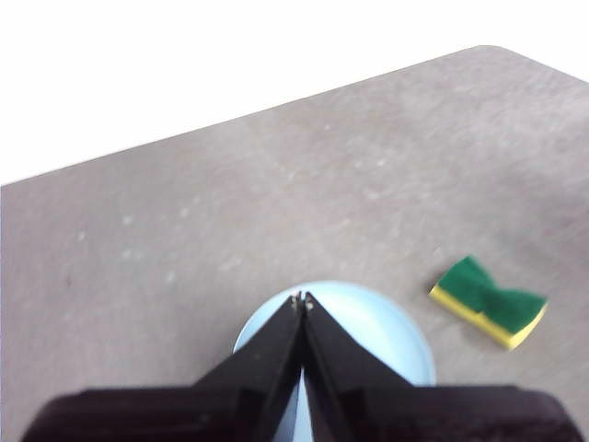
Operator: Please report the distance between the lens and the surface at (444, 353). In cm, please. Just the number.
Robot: 45.3
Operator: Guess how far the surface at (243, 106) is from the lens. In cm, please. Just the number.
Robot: 83.3
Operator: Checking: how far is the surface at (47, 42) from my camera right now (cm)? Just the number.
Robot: 61.1
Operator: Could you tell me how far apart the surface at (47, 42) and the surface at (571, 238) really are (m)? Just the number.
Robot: 0.793
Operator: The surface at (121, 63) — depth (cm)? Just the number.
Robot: 67.6
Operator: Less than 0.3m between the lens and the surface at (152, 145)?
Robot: no
